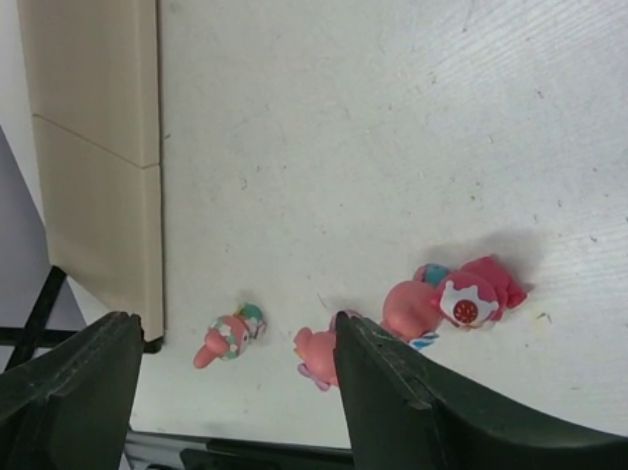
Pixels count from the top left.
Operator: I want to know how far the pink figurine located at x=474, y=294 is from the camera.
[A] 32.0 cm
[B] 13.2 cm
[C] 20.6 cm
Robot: [A] 32.0 cm
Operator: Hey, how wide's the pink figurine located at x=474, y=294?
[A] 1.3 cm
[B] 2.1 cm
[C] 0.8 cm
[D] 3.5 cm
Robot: [D] 3.5 cm
